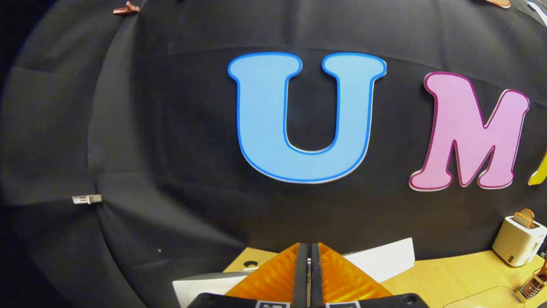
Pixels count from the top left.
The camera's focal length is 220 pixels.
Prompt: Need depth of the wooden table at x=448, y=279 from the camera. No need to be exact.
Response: About 367mm

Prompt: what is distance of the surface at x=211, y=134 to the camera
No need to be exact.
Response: About 495mm

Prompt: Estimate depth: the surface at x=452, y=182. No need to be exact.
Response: About 374mm

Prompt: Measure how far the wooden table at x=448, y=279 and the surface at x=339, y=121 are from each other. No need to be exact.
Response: About 656mm

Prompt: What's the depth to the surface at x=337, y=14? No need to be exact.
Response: About 362mm

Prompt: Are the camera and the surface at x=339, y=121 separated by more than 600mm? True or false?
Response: False

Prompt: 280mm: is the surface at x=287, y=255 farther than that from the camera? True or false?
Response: False

